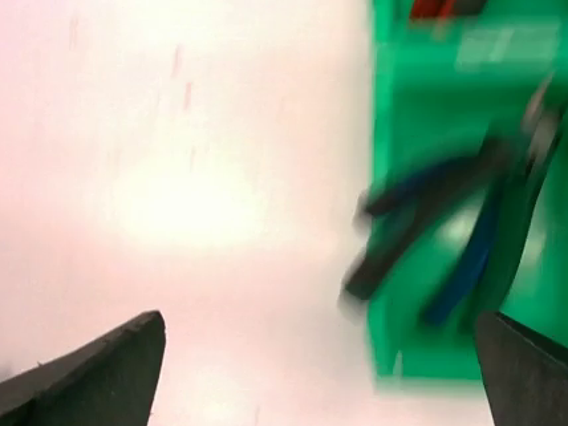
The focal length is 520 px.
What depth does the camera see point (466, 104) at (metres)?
0.301 metres
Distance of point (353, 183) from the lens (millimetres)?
345 millimetres
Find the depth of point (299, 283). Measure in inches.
13.8 inches
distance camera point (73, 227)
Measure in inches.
15.7 inches
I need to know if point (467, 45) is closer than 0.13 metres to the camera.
no
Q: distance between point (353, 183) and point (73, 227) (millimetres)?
211 millimetres
